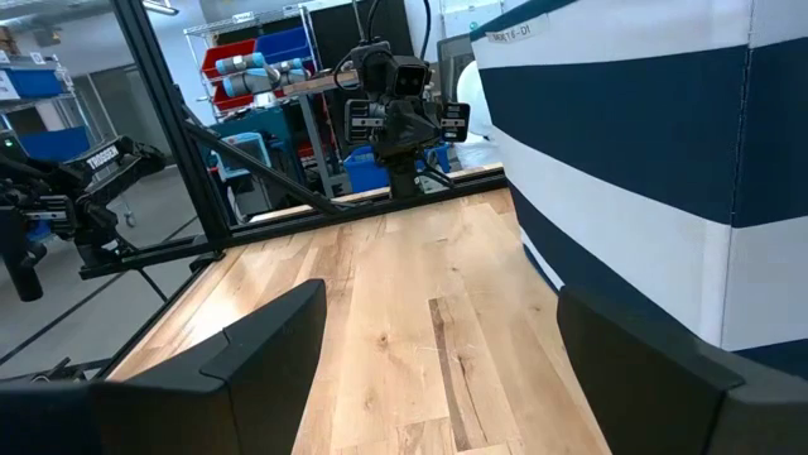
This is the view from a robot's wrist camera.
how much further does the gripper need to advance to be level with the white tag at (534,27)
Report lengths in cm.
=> 18.9 cm
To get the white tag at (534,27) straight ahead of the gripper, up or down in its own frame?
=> up
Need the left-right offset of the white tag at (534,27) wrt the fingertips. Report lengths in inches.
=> 2.7 in right
